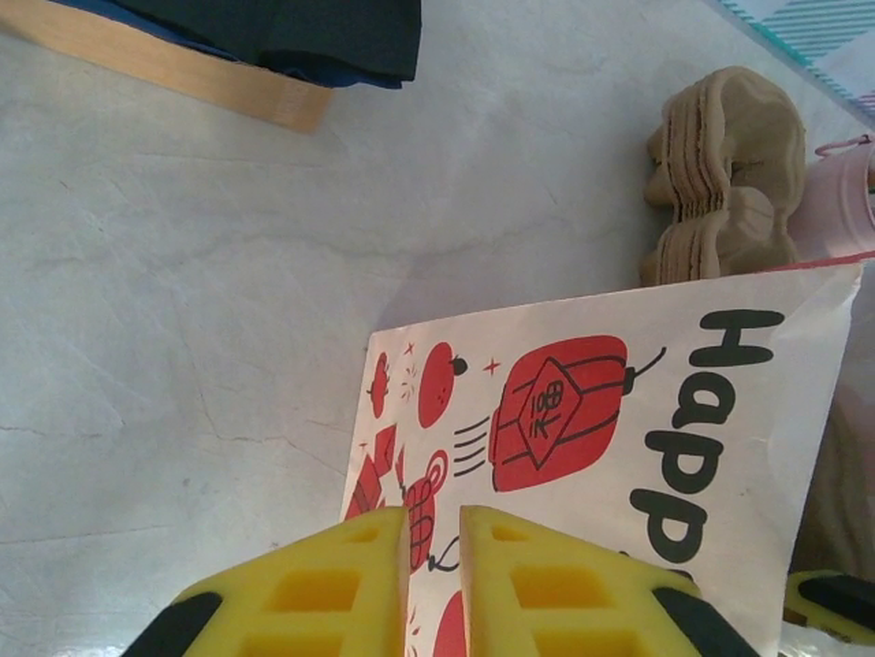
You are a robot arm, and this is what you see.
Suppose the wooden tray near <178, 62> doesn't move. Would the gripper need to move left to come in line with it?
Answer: Yes.
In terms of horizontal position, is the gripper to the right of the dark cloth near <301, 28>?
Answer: Yes.
